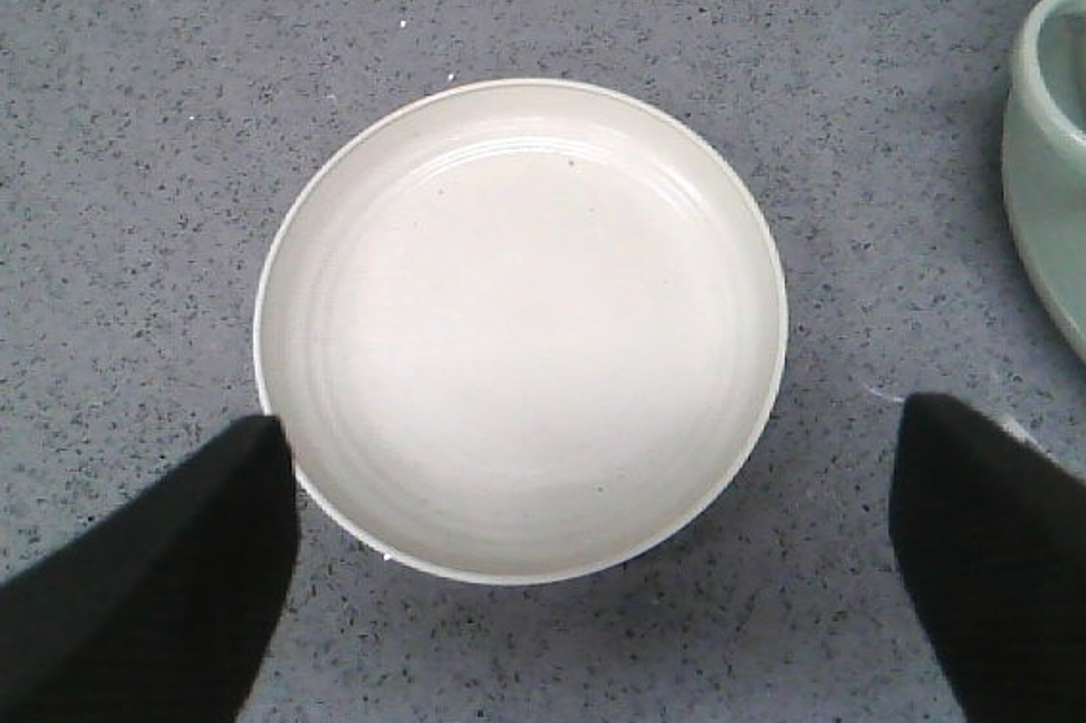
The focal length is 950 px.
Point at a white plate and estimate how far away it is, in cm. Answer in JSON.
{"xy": [522, 325], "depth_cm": 36.8}
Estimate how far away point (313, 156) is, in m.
0.41
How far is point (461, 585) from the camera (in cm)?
33.4
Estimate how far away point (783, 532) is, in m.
0.34
